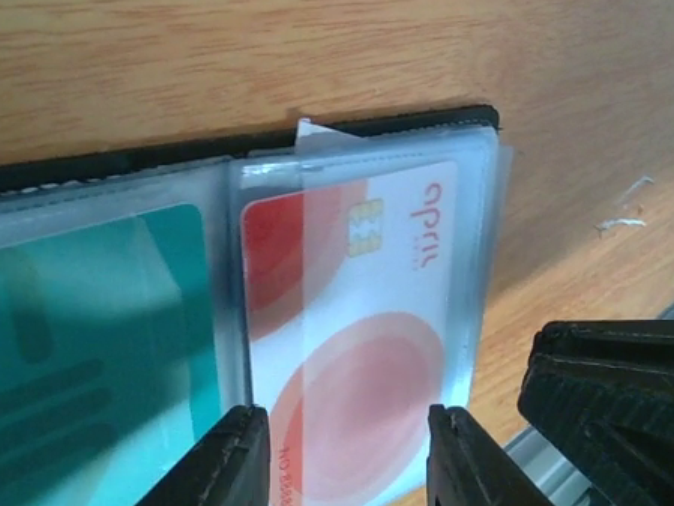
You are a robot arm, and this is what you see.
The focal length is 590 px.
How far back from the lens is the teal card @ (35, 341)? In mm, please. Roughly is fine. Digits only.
84

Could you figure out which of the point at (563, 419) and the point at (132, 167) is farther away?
point at (563, 419)

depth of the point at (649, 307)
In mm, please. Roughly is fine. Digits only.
291

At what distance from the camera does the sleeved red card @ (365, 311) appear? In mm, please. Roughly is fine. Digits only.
127

